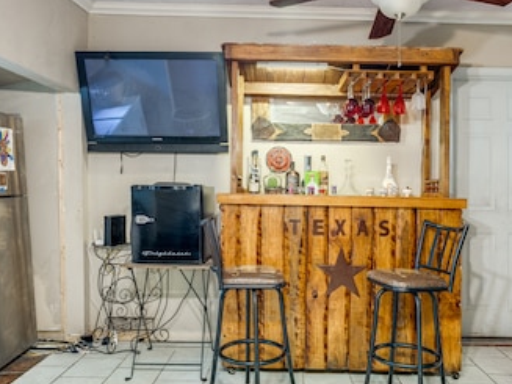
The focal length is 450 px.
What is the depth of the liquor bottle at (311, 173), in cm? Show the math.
Opposite edges: (311, 155), (309, 195)
Actual size ≈ 29.9 cm
Size in the image = √((311 - 309)² + (195 - 155)²) = 40 px
Depth = focal length × actual size / size in the image = 450 × 29.9 / 40 = 336.4 cm
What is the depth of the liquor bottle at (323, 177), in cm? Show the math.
Opposite edges: (324, 154), (323, 194)
Actual size ≈ 30.4 cm
Size in the image = √((324 - 323)² + (194 - 154)²) = 40 px
Depth = focal length × actual size / size in the image = 450 × 30.4 / 40 = 342.0 cm
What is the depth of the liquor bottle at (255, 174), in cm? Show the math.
Opposite edges: (254, 149), (254, 193)
Actual size ≈ 32.7 cm
Size in the image = 193 - 149 = 44 px
Depth = focal length × actual size / size in the image = 450 × 32.7 / 44 = 334.4 cm
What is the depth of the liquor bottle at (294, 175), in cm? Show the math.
Opposite edges: (292, 161), (293, 194)
Actual size ≈ 24.7 cm
Size in the image = √((293 - 292)² + (194 - 161)²) = 33 px
Depth = focal length × actual size / size in the image = 450 × 24.7 / 33 = 336.8 cm
